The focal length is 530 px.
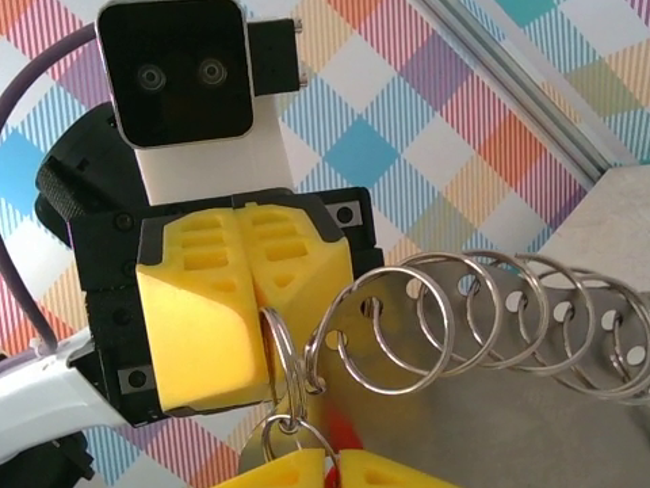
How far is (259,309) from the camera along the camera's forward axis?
0.339 feet

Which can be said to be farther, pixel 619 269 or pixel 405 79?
pixel 405 79

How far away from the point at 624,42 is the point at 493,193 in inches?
11.32

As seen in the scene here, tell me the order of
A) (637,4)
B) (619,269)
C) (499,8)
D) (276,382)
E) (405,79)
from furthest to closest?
(405,79), (499,8), (619,269), (637,4), (276,382)

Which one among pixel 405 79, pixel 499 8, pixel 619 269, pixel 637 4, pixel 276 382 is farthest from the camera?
pixel 405 79

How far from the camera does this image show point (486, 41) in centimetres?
81.7

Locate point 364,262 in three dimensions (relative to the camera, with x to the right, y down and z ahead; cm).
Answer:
(1.4, 0.6, 18.4)

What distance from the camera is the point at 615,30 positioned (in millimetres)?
630

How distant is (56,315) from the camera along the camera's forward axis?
2.528ft

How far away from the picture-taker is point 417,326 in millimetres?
112

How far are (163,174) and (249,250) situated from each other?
5.9cm

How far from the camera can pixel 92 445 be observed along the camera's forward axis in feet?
2.582

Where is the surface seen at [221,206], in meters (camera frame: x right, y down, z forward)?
(-0.033, -0.012, 0.171)

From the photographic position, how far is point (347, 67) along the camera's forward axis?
0.813m

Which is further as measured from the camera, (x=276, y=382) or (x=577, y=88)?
(x=577, y=88)

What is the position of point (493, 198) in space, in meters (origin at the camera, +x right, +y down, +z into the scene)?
(0.272, -0.073, 0.864)

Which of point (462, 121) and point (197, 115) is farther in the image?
point (462, 121)

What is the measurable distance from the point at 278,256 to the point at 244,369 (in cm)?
3.6

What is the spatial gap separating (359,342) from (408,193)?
744 millimetres

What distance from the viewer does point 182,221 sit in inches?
5.77

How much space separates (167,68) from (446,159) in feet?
2.401

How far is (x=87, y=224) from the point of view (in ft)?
0.536

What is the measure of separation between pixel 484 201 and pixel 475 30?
25.7 cm
